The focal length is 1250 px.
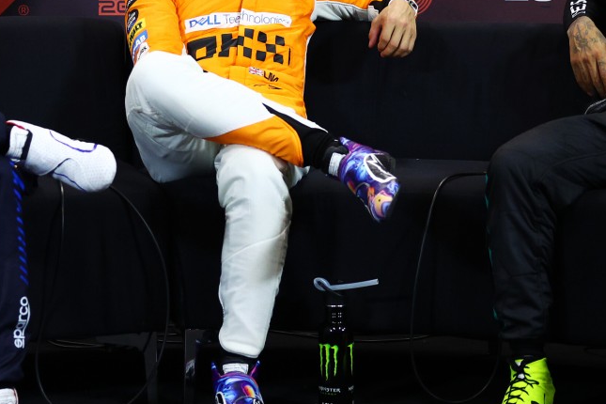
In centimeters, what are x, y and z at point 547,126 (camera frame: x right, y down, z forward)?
(53, -17, 272)

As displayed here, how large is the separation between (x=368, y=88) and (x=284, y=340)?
0.80 meters

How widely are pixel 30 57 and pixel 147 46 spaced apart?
42 cm

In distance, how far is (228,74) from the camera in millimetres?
2924

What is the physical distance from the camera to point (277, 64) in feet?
9.70

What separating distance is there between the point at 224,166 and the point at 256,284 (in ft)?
0.84

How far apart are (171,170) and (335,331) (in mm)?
539

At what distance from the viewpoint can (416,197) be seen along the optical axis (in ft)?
8.95

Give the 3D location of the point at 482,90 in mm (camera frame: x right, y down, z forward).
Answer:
(457, -285, 3189)

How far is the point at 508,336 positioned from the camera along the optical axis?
2557mm

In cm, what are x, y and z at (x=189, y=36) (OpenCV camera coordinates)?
(-27, -40, 299)

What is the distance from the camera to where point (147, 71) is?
265 cm

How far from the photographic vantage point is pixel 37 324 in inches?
103

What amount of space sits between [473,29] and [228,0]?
0.65 m

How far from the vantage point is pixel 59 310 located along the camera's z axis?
2.65 metres

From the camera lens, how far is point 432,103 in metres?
3.19

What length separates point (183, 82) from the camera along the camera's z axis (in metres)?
2.60
